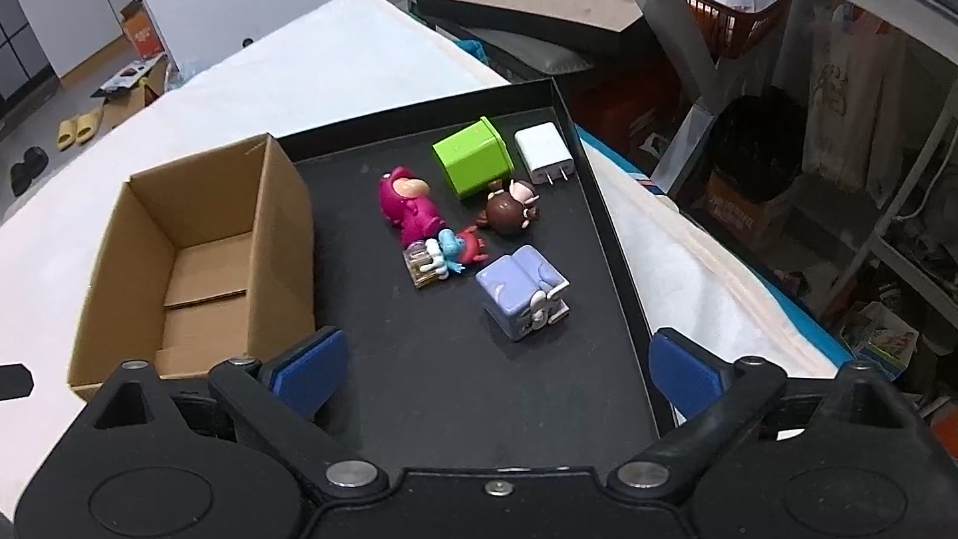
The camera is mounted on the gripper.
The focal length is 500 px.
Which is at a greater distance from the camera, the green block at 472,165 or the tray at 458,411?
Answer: That would be the green block.
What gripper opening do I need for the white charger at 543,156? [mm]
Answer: Best guess: 39 mm.
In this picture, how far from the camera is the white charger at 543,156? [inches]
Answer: Around 16.0 in.
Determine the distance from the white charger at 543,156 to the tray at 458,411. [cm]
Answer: Best guess: 21.2 cm.
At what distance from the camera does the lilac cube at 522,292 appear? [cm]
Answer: About 30.5 cm from the camera.
